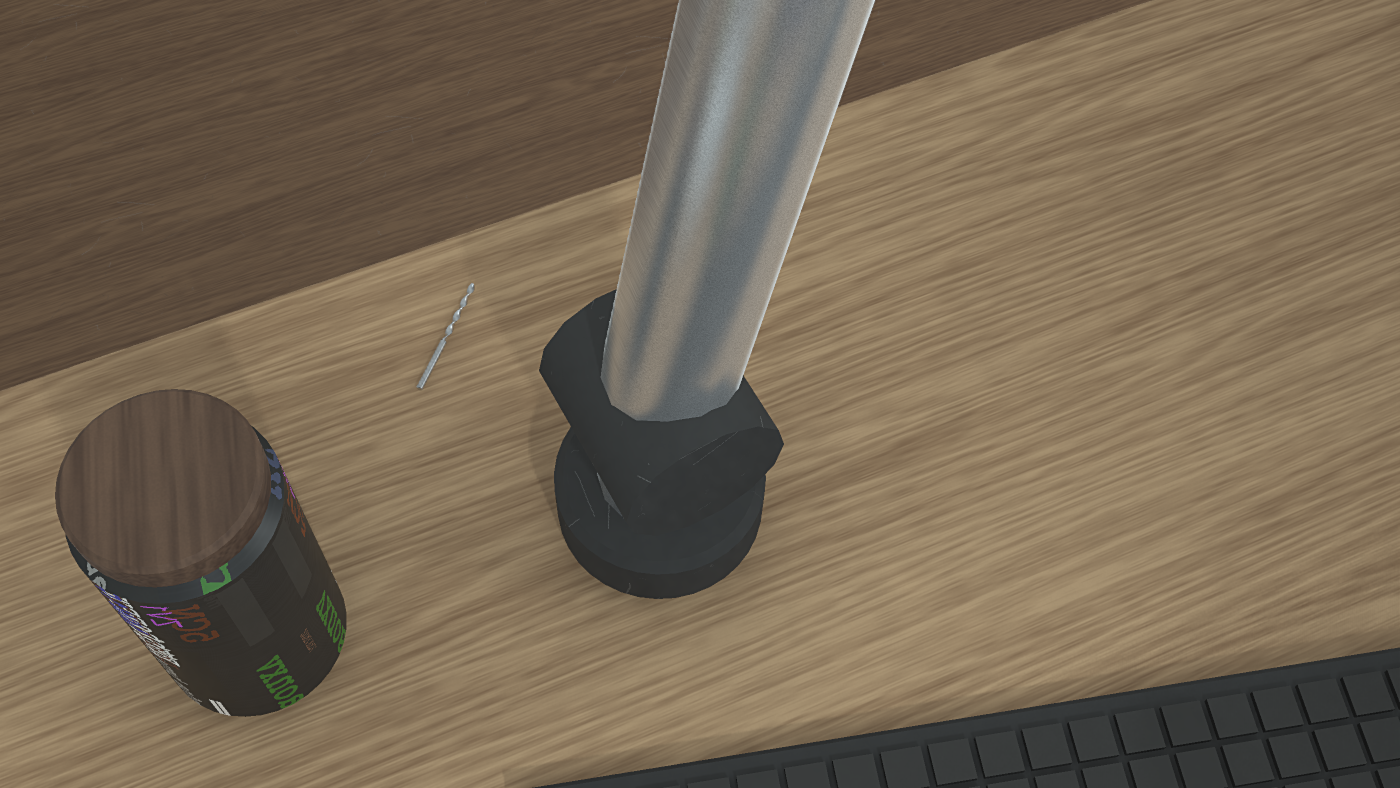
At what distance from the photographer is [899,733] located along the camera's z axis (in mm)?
624

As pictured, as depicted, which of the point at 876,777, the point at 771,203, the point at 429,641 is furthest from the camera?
the point at 429,641

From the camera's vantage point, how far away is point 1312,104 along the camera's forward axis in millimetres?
798

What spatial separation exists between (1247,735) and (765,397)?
0.24 metres

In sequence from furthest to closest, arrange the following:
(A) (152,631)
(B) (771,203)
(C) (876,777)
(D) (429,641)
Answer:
1. (D) (429,641)
2. (C) (876,777)
3. (A) (152,631)
4. (B) (771,203)

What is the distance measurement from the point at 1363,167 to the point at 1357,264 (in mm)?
59

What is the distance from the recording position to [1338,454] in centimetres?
70.3

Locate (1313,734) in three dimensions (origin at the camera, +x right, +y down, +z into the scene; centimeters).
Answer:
(24.2, 13.4, 62.6)

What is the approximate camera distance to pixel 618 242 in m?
0.75

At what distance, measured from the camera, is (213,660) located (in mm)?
571

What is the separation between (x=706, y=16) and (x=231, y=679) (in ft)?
1.05

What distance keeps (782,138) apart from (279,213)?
1.52 metres

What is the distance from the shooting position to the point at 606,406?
0.58 meters

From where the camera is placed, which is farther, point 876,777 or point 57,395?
point 57,395

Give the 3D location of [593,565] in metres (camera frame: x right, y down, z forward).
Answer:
(-0.044, 0.070, 0.652)

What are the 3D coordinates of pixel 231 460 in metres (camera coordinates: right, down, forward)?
(-0.155, 0.022, 0.524)

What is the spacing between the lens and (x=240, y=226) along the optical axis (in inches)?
73.13

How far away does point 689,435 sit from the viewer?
562 millimetres

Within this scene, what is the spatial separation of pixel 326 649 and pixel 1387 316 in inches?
19.66

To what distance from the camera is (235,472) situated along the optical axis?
1.714 ft

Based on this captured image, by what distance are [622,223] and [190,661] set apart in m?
0.29

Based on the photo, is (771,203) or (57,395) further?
(57,395)
